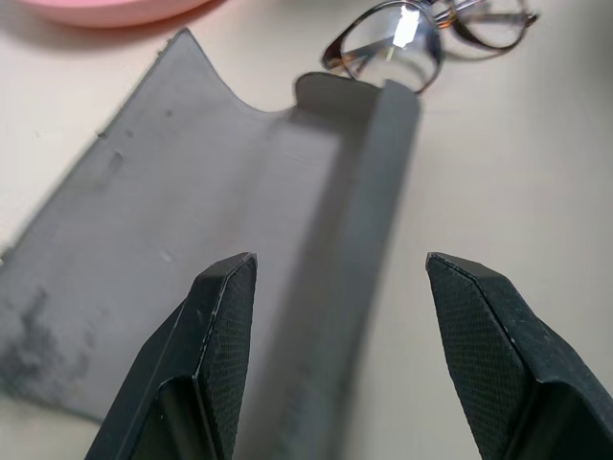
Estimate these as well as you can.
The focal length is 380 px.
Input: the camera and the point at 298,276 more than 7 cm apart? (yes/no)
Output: Yes
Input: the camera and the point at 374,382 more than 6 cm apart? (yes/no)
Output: Yes
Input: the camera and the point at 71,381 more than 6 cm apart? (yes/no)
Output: Yes
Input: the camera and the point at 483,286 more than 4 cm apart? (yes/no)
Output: Yes
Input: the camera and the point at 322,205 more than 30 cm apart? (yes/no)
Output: No
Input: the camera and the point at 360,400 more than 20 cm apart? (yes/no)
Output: No
